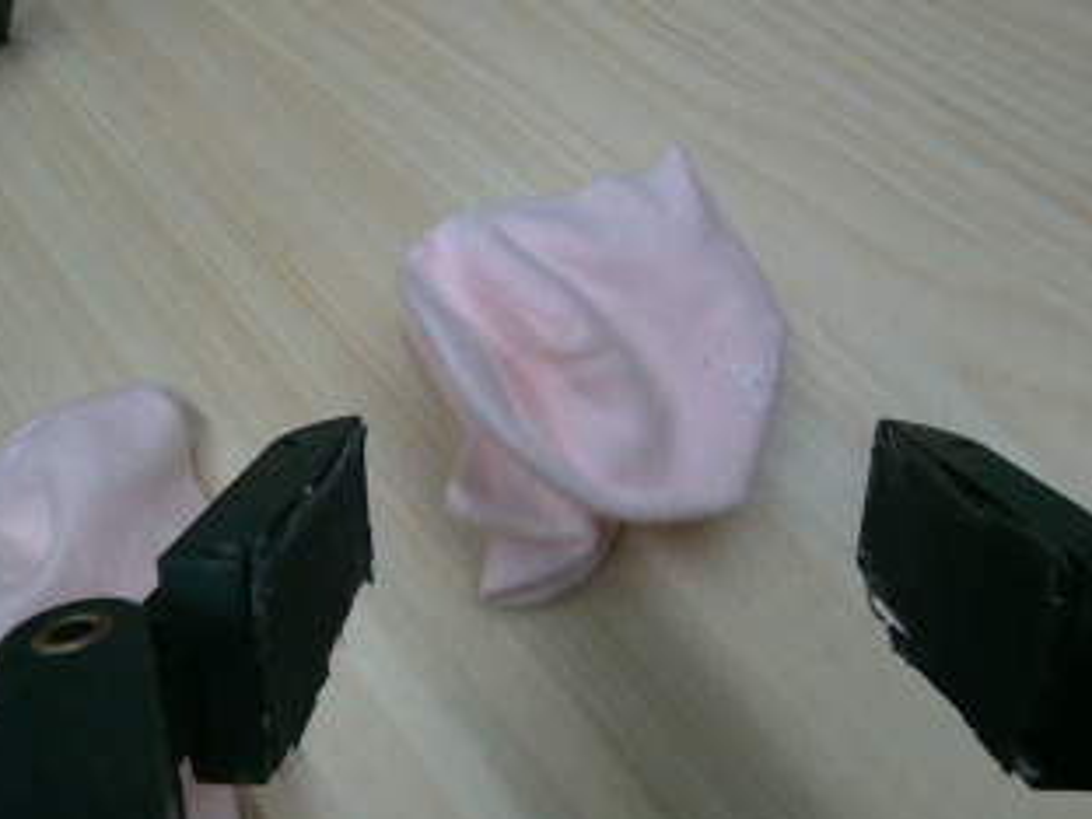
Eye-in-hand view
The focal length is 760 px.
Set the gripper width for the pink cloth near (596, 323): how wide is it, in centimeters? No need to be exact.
7 centimeters
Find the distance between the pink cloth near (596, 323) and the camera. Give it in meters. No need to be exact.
0.14 meters
